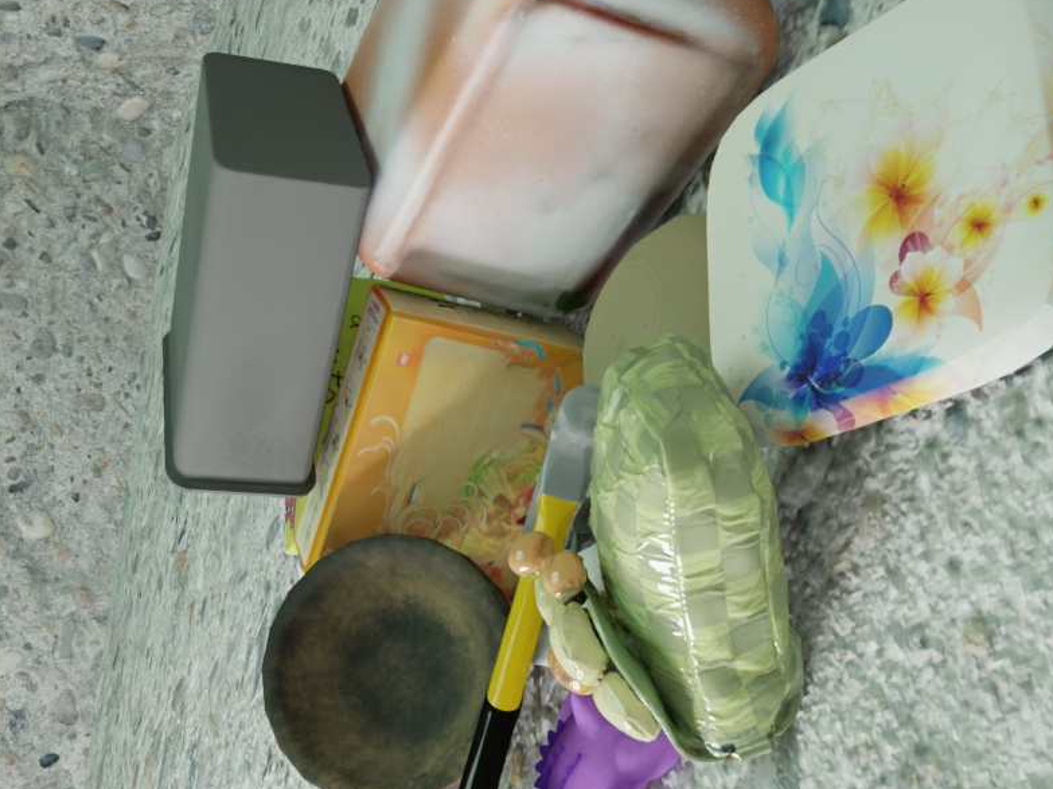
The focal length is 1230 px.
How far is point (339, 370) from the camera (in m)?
0.952
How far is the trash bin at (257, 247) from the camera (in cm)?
79.5
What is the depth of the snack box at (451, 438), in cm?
81.7
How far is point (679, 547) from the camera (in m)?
0.497
